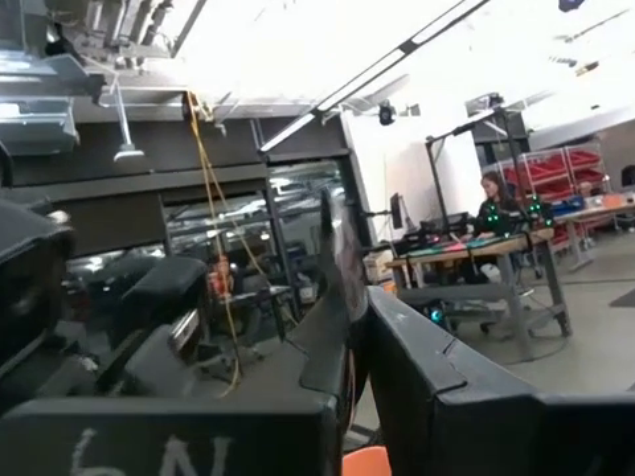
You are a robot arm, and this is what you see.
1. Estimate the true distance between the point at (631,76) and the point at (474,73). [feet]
roughly 5.7 ft
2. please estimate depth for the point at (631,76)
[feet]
roughly 15.3 ft
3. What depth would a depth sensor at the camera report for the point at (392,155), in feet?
roughly 16.1 ft
